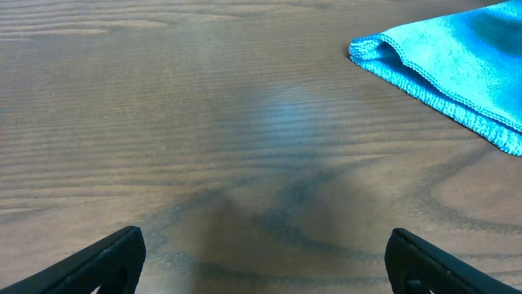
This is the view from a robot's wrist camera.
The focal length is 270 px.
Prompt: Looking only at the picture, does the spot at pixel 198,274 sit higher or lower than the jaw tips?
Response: lower

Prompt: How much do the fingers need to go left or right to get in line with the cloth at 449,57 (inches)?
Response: 6.7 in to the right

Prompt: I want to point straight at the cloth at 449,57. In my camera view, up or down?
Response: up

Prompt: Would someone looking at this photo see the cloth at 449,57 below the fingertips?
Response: no

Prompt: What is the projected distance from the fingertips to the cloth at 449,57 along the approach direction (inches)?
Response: approximately 7.2 in

